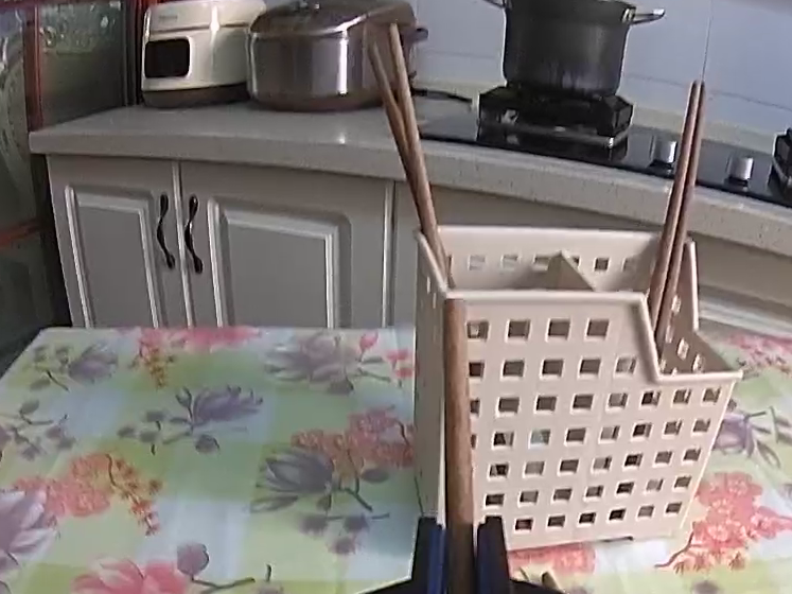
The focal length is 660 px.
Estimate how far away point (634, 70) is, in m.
1.151
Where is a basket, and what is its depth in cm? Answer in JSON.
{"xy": [590, 439], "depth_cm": 29.6}
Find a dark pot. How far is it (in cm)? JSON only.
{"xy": [566, 41], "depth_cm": 85.4}
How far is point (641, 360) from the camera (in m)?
0.277
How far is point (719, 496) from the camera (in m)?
0.383
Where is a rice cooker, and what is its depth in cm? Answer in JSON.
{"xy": [195, 56], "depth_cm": 105.9}
